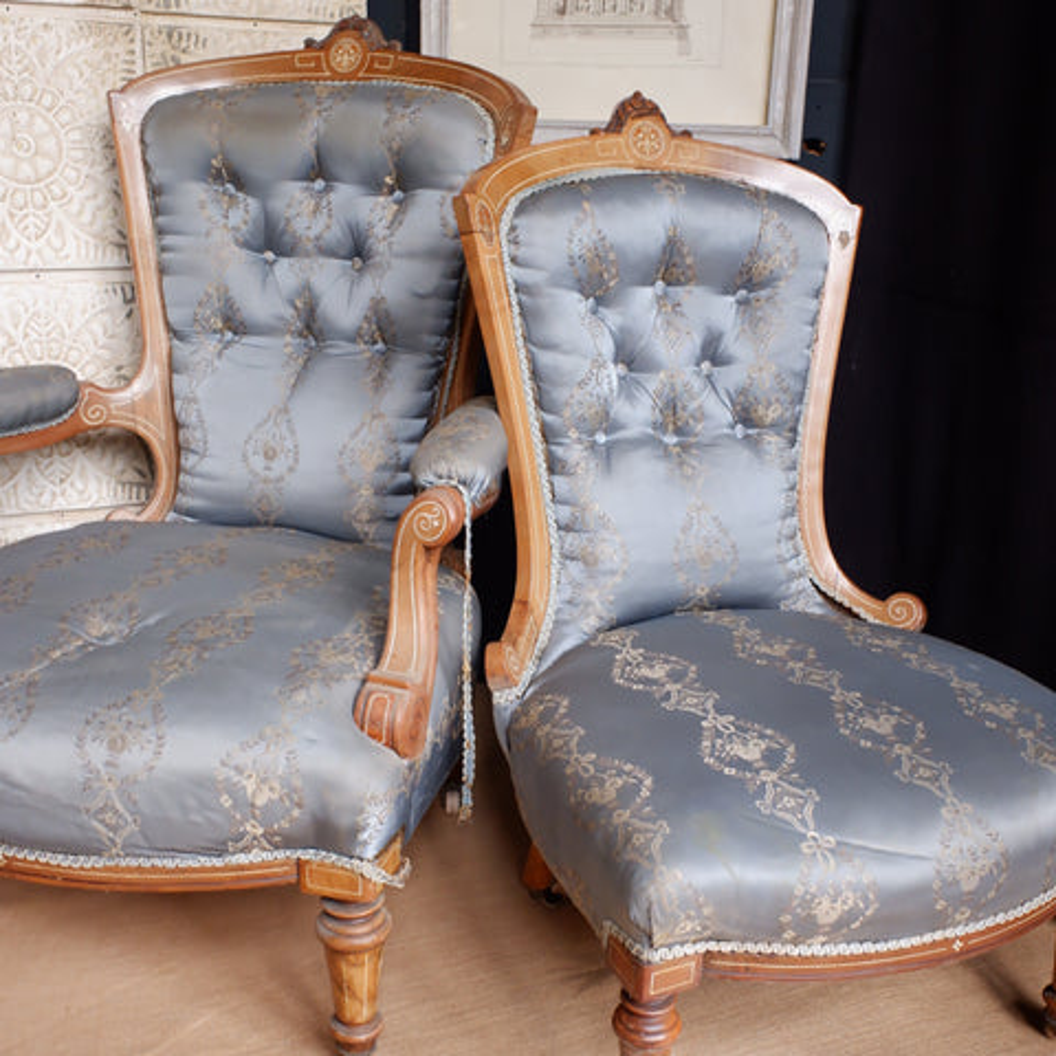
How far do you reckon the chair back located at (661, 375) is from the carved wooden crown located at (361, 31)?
56.8 cm
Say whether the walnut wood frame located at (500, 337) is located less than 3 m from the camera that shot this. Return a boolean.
true
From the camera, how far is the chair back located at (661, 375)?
171.2 cm
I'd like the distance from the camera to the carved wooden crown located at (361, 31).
188.4 cm
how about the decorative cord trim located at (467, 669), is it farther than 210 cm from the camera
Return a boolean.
false
